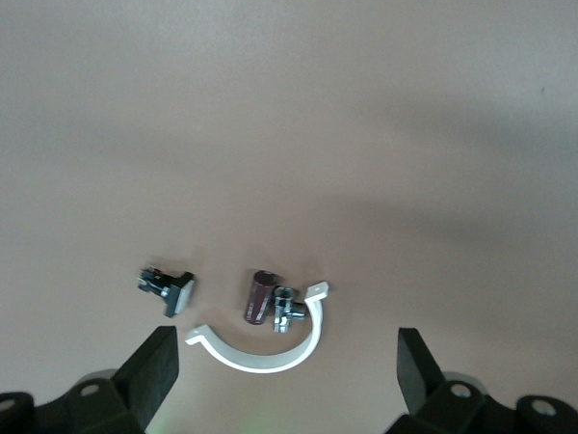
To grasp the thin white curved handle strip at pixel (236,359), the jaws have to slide left.
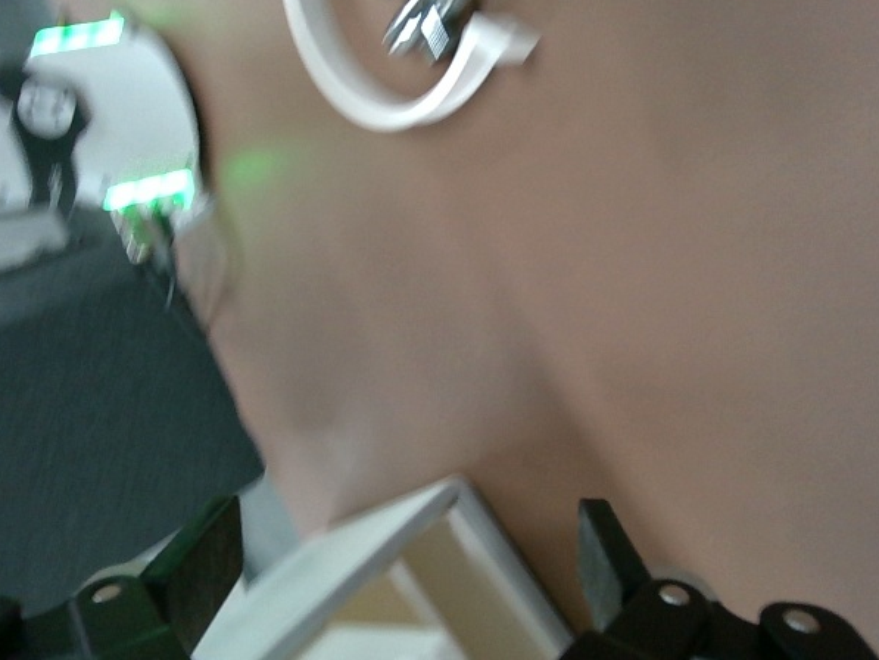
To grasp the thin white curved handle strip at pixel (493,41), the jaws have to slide right.
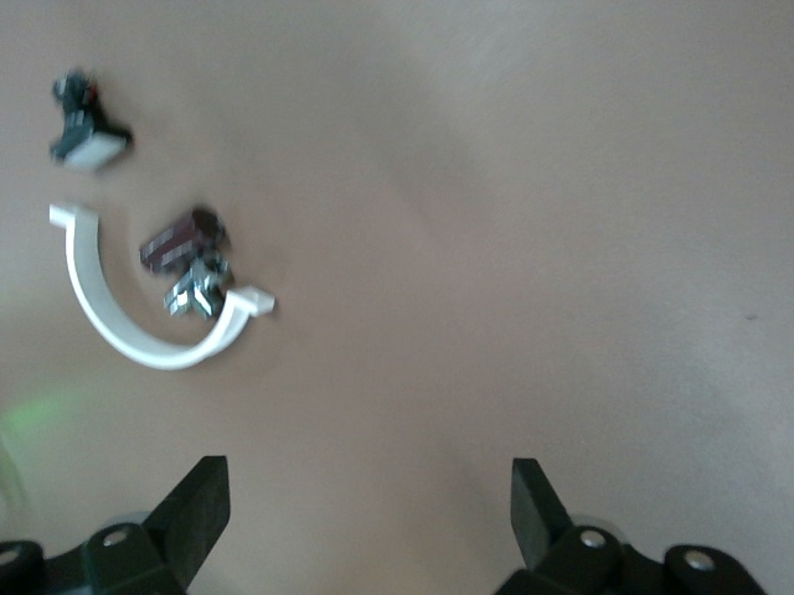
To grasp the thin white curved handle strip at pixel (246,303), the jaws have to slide left.
